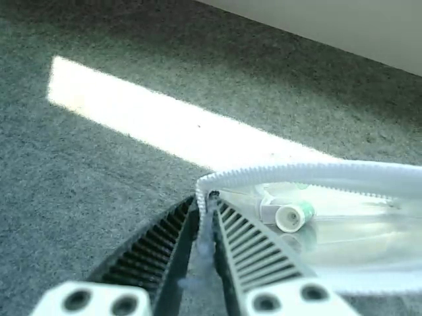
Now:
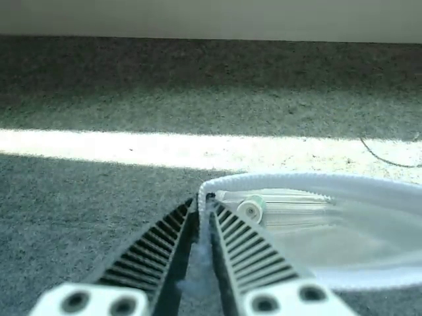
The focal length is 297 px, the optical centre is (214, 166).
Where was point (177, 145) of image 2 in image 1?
[244, 136]
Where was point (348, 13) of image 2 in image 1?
out of view
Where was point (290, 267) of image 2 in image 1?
on the gripper
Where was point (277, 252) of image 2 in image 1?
on the gripper
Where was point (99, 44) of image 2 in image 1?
[195, 8]
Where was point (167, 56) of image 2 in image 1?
[259, 42]
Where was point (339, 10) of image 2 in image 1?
out of view
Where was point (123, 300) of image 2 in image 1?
on the gripper
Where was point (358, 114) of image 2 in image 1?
out of view
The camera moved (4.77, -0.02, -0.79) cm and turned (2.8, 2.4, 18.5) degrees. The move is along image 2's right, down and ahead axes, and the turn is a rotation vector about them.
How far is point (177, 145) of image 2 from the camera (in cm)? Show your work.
Same point in image 1: (244, 136)
Lens distortion: small
Corrected for the turn = (244, 136) rotated by (-2.8, -2.4, -18.5) degrees = (223, 144)
Disparity in x = 223 - 177 = 46 px
Pixels from centre = 223 - 214 = 9 px
Depth = (focal length * move right - pixels from centre * move ahead) / disparity = (297 * 4.77 - 9 * (-0.79)) / 46 = (1416.69 - (-7.11)) / 46 = 1423.8 / 46 = 31.0 cm
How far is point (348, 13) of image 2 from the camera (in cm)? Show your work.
Same point in image 1: out of view, so can't triangulate
Estimated depth ≈ 37.4 cm
